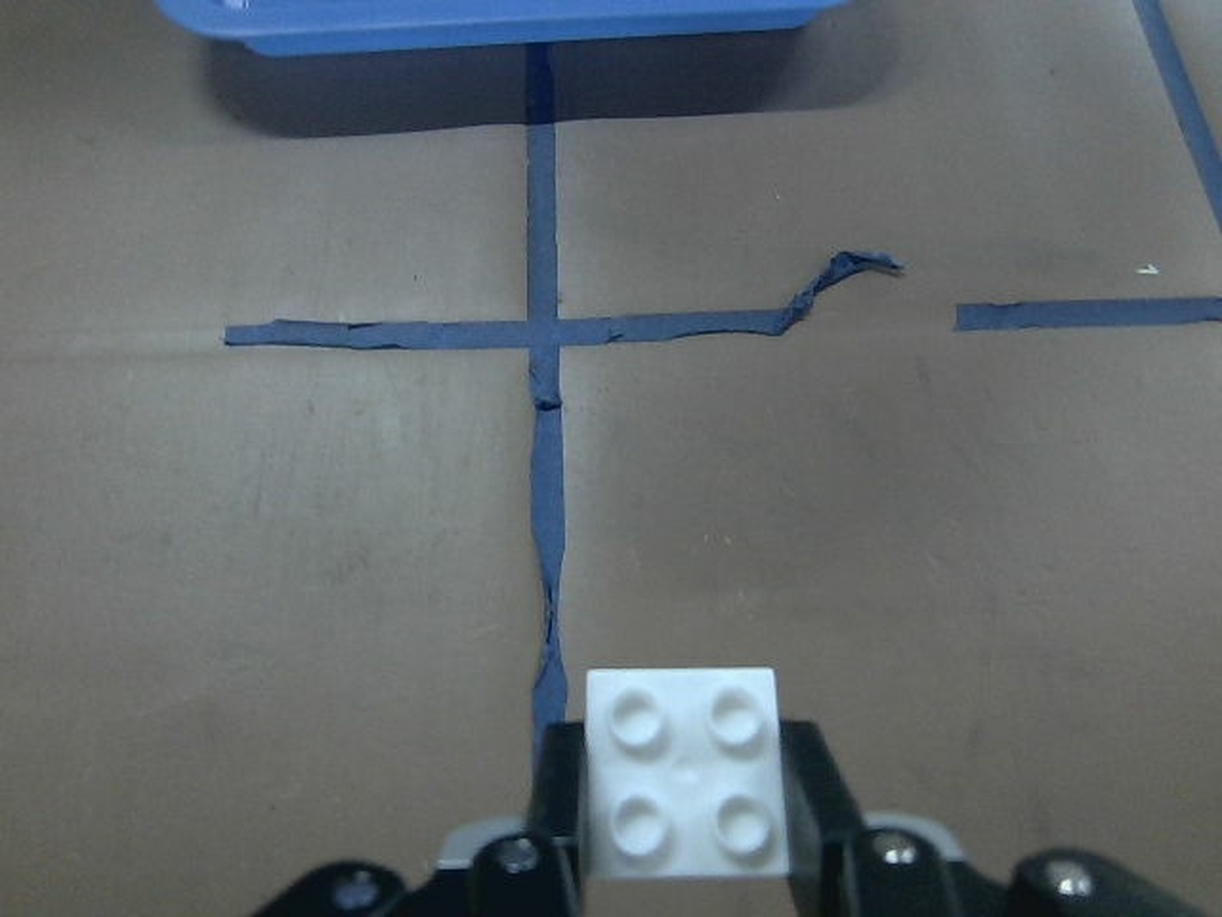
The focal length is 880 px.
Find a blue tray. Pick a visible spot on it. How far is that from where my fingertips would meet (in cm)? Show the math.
Where the fingertips would meet: at (682, 784), depth ≈ 16.0 cm
Blue tray: at (273, 27), depth ≈ 29.2 cm
Forward = object depth - fingertip depth = 29.2 - 16.0 = 13.2 cm
Right of the fingertips ≈ -12.7 cm
Down from the fingertips ≈ -20.1 cm
Distance = sqrt(forward^2 + right^2 + down^2) = sqrt(13.2^2 + (-12.7)^2 + (-20.1)^2) = 27.2 cm
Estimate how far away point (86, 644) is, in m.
0.247
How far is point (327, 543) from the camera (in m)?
0.259
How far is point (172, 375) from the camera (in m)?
0.281
